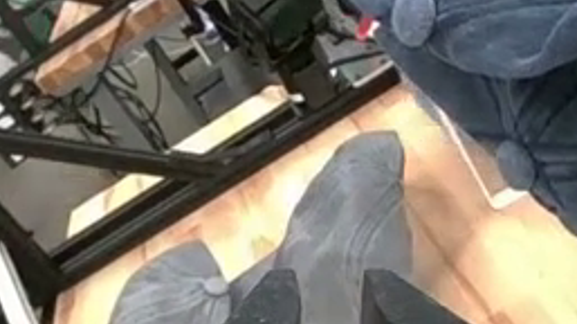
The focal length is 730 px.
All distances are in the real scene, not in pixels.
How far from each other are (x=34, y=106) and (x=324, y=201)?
1.583 meters

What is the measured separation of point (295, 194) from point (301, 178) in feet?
0.092

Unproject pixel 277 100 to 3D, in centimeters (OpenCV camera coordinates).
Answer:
(-1.4, -7.5, 88.7)

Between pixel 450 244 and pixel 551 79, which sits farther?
pixel 450 244

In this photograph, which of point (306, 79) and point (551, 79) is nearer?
point (551, 79)

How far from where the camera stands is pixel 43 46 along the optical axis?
1.986 metres

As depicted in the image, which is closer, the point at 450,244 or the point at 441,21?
the point at 441,21

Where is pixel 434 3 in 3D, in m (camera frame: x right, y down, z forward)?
(0.042, -0.046, 0.212)

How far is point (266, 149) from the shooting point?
2.603 feet

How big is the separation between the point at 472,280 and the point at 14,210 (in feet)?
1.716

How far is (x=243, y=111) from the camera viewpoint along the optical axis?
912 millimetres

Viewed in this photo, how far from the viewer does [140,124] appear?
1935 millimetres

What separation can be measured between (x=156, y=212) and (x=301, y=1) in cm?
29.1

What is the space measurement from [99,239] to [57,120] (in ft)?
3.864

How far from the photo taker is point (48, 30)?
207.3cm

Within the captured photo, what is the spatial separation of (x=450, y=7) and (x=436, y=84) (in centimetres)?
4.5

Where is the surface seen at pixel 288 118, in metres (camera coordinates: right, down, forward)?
(0.000, -0.049, 0.819)

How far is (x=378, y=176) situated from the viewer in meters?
0.482

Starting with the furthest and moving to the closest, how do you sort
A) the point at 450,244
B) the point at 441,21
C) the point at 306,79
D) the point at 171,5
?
the point at 171,5
the point at 306,79
the point at 450,244
the point at 441,21

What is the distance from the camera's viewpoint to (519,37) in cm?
18.8

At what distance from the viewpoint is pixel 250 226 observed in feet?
2.342

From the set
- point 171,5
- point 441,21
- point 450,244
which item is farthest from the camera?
point 171,5

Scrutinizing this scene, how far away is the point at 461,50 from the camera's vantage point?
8.01 inches
